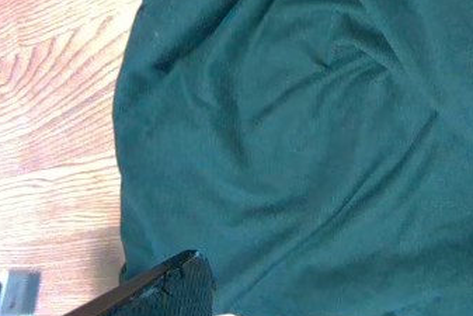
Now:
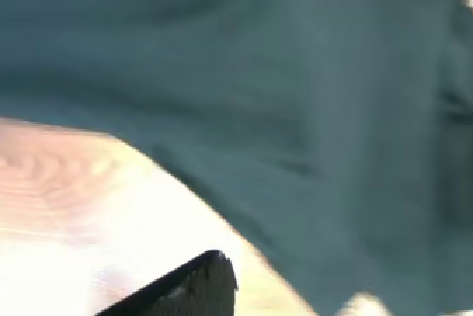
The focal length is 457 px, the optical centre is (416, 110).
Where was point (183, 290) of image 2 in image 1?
on the gripper
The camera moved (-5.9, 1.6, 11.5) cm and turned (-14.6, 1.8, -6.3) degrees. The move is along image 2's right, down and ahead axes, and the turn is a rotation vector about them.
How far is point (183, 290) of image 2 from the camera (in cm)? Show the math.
Same point in image 1: it moves with the camera, so can't triangulate
Depth by eye ~ 7.5 cm
